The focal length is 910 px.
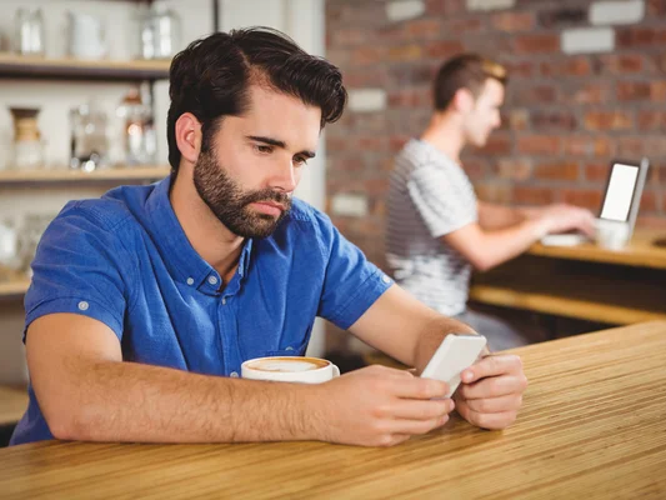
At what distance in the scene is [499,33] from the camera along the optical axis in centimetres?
374

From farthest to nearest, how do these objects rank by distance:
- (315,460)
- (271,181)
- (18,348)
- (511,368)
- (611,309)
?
(18,348) → (611,309) → (271,181) → (511,368) → (315,460)

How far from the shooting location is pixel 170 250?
1.46 m

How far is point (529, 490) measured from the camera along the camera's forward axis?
945mm

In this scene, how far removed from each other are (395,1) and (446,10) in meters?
0.31

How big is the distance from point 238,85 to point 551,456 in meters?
0.76

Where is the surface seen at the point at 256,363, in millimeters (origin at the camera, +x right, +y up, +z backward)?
(-99, -148, -1188)

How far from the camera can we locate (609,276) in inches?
134

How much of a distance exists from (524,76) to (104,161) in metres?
1.68

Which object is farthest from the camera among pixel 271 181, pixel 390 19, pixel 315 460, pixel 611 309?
pixel 390 19

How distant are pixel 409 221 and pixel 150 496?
6.93ft

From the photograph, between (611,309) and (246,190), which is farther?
(611,309)

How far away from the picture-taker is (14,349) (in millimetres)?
3399

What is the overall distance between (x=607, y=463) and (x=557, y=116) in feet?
8.86

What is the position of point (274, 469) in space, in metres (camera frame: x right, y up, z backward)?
(-0.06, -0.24, -0.99)

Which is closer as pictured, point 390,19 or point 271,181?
point 271,181

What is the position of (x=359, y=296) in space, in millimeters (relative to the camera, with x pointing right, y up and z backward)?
(47, -85, -1645)

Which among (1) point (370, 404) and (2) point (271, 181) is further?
(2) point (271, 181)

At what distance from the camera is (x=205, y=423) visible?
41.9 inches

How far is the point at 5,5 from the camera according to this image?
3262 millimetres

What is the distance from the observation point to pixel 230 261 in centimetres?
157

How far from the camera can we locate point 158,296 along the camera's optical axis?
142cm

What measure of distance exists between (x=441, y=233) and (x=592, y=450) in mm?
1804
